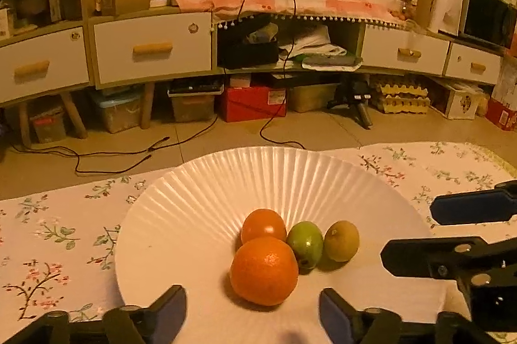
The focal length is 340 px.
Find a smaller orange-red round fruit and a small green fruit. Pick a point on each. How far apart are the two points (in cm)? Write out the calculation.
Smaller orange-red round fruit: at (263, 226), depth ~ 22.6 cm
Small green fruit: at (305, 243), depth ~ 22.4 cm
Difference in the image plane ~ 3.0 cm
Depth difference = 22.6 - 22.4 = 0.2 cm
Total distance = sqrt(difference in the image plane**2 + depth difference**2) = sqrt(3.0**2 + 0.2**2) = 3.0 cm
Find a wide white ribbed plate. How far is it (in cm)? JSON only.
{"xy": [181, 197], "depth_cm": 24.5}
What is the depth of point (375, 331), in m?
0.088
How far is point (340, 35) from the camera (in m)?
1.091
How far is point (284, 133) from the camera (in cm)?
109.8
